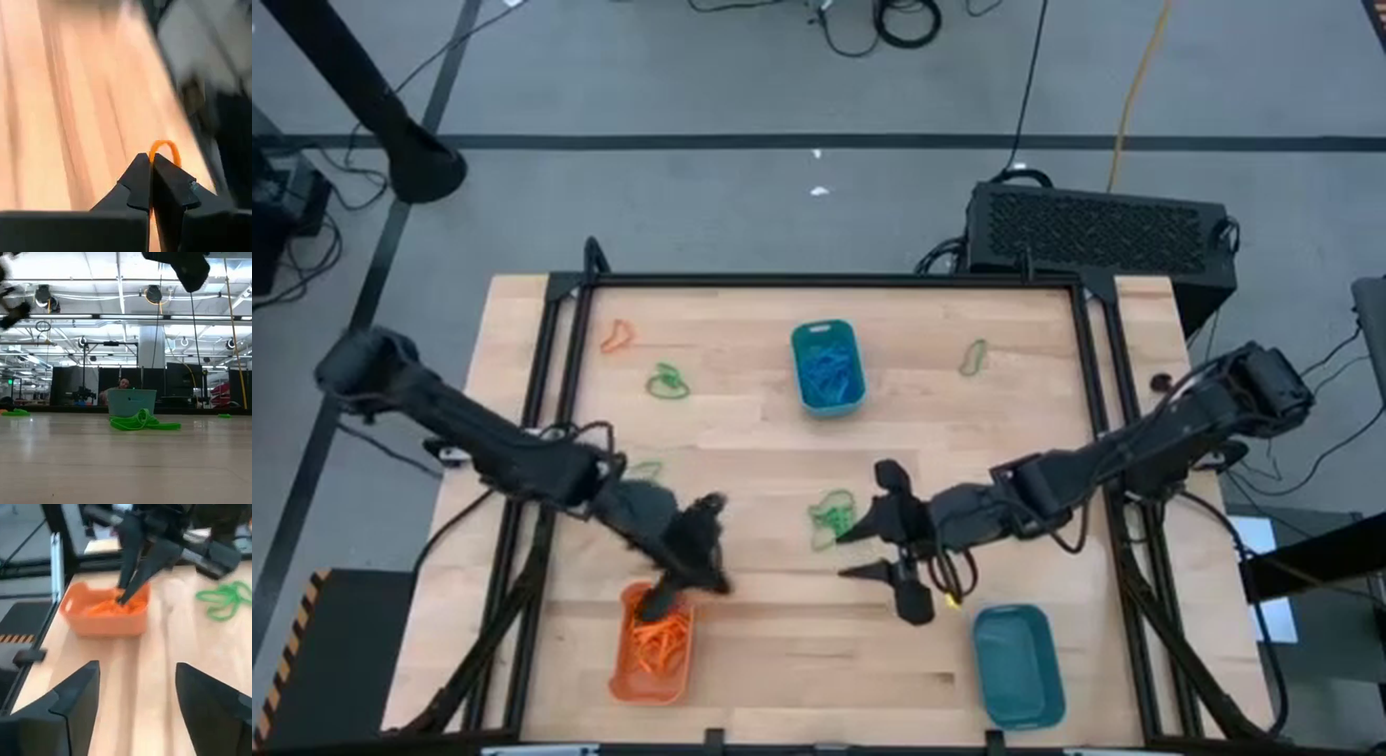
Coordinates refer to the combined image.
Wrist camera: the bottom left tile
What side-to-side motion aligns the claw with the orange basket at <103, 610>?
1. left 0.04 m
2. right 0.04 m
1

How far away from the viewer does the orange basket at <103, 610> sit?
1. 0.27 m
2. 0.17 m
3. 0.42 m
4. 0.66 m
3

